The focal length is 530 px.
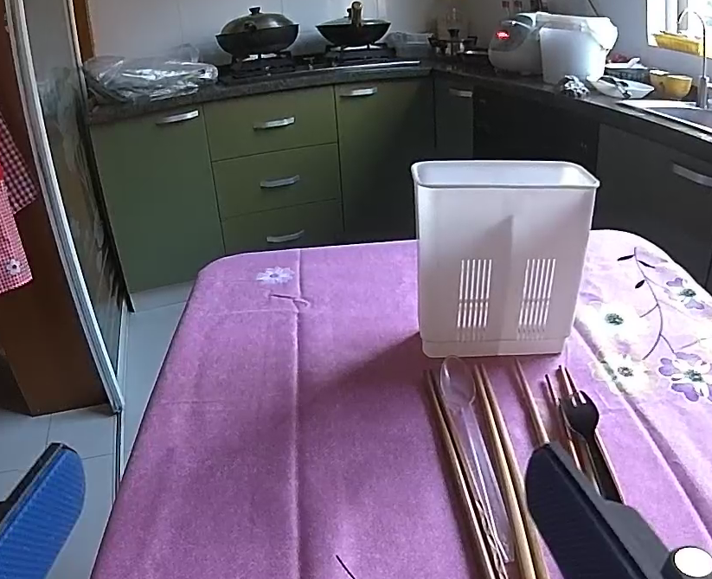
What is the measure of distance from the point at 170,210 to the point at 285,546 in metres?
1.713

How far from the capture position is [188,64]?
171.8cm

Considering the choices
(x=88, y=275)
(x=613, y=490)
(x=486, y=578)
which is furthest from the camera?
(x=88, y=275)

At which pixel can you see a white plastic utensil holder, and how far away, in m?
(504, 259), 0.404 m

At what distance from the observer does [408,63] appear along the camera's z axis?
1892 millimetres

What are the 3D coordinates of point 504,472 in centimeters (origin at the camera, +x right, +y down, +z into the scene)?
(10.3, 12.3, 33.6)

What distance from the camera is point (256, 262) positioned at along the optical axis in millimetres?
642

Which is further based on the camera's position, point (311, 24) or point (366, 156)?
point (311, 24)

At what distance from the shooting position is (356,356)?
0.468 meters

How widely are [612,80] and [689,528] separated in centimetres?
134.7

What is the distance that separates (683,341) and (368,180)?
5.448 feet

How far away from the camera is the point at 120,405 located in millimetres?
1439

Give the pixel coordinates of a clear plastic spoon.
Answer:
[461, 402]

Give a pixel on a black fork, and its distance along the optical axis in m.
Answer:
[582, 419], 0.358 m

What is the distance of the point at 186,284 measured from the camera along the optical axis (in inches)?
78.40

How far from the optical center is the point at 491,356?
454 mm

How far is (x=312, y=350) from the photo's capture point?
47.6cm

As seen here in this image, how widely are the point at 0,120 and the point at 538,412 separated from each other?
4.103ft

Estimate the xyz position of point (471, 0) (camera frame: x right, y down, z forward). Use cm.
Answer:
(57.3, -135.6, 221.0)

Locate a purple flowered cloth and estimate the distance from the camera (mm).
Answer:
[275,471], 351 mm

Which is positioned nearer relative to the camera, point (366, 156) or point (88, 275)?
point (88, 275)
